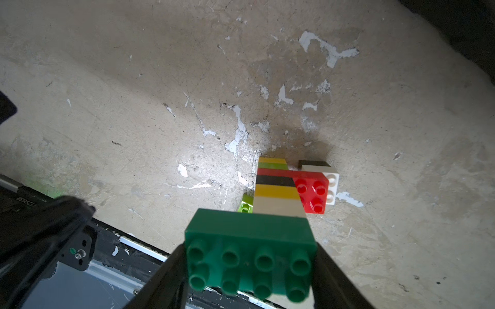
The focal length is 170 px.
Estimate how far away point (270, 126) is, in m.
0.202
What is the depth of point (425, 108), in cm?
18.3
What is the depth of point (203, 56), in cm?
19.2
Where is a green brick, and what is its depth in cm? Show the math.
Position in the image: (253, 253)
Edge pixels: (186, 248), (312, 261)
Size in the image = sqrt((312 - 186)**2 + (261 - 248)**2) = 127 px
True size ~ 5.8 cm
Depth = focal length * true size / size in the image = 170 * 5.8 / 127 = 7.8 cm
